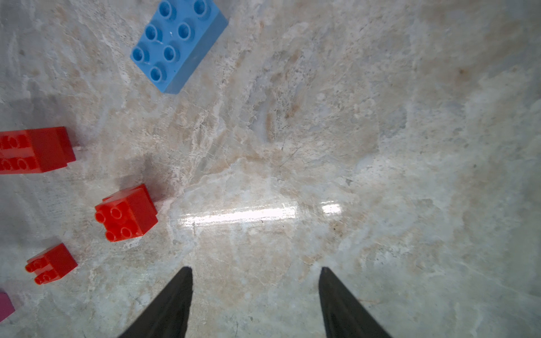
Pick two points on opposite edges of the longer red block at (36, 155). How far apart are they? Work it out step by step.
True size ≈ 3.1 cm
Edges: (34, 129), (38, 172)
Size in the image = √((38 − 34)² + (172 − 129)²) = 43 px
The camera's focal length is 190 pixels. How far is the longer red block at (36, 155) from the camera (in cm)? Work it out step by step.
Distance = focal length × true size / size in the image = 190 × 3.1 / 43 = 13.7 cm
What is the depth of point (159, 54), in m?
0.128
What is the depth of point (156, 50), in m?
0.127
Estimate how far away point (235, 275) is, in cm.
19.6
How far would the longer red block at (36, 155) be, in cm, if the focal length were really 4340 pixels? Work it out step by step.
Distance = focal length × true size / size in the image = 4340 × 3.1 / 43 = 312.9 cm
